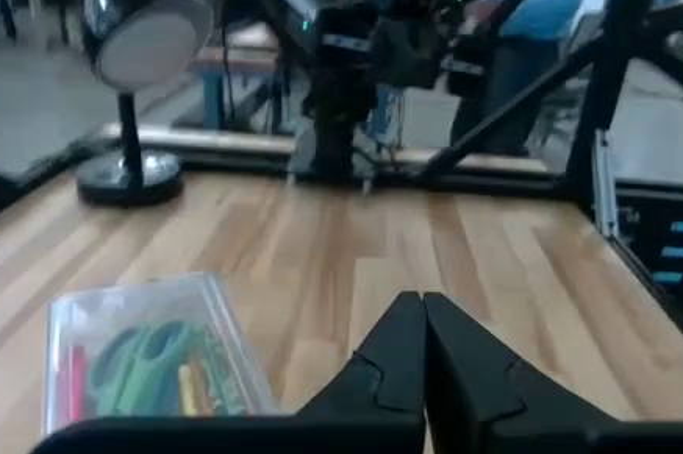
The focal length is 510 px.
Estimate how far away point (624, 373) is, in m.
0.424
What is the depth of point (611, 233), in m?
0.661
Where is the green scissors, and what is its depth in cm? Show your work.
Location: (133, 370)
Endpoints: (90, 369), (178, 367)
Apparent size = sqrt((178 - 90)^2 + (369 - 367)^2) = 88 px
Actual size: about 6.4 cm
Distance = focal length * actual size / apparent size = 510 * 6.4 / 88 = 37.1 cm
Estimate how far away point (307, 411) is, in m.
0.061
